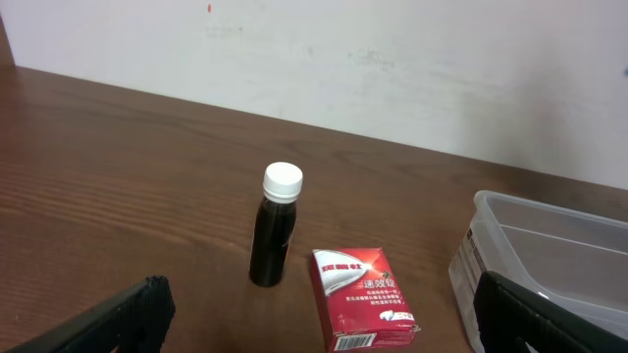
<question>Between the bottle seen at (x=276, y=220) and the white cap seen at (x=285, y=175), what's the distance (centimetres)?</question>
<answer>3.8</answer>
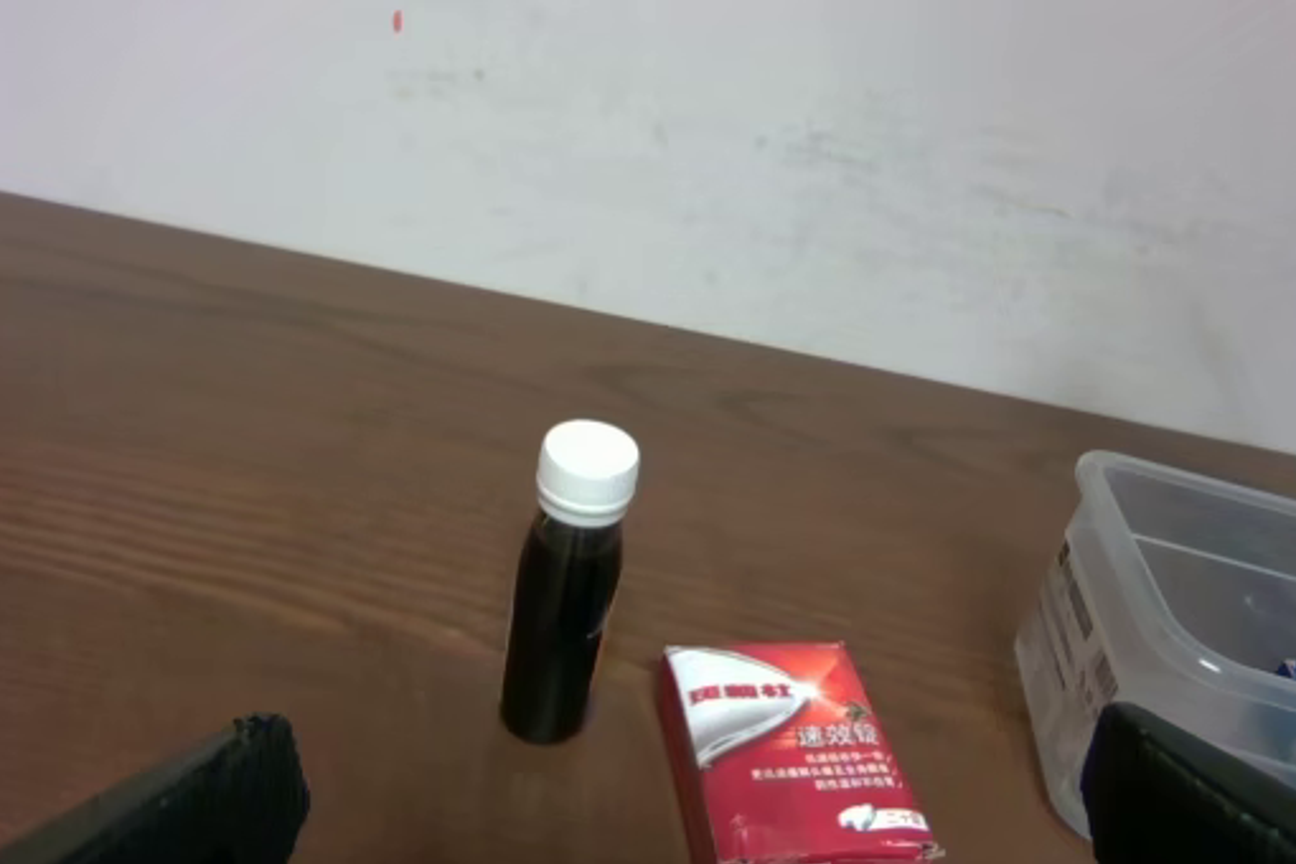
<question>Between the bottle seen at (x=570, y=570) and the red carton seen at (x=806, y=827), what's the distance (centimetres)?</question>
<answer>10.4</answer>
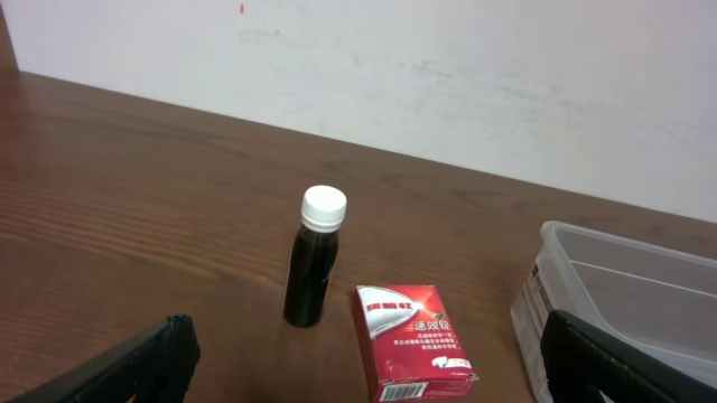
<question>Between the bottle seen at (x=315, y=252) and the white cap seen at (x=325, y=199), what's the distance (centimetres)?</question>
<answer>3.9</answer>
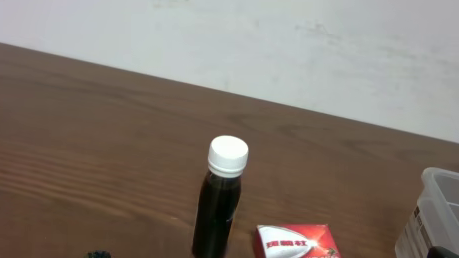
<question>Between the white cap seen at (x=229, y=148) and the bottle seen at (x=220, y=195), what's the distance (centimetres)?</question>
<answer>3.9</answer>
